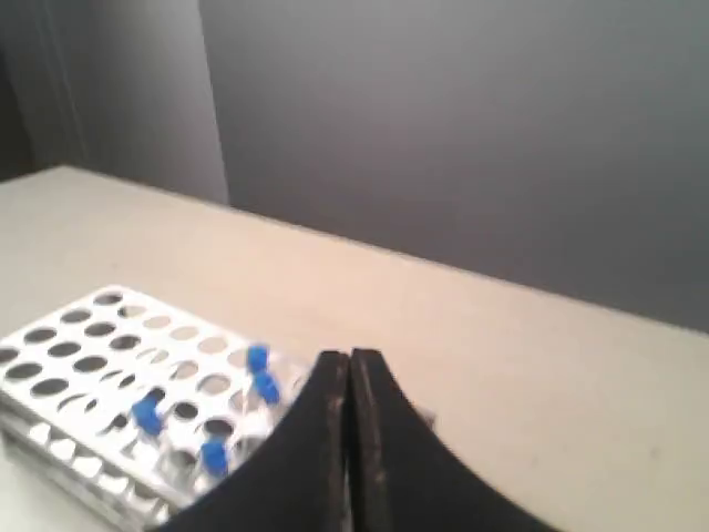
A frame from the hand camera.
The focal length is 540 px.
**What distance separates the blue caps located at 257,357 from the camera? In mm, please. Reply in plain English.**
From the lens, the blue caps located at 257,357 are about 281 millimeters away.

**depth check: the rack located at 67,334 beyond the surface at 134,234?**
No.

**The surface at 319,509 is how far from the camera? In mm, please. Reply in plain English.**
Judging by eye, the surface at 319,509 is 63 millimeters from the camera.

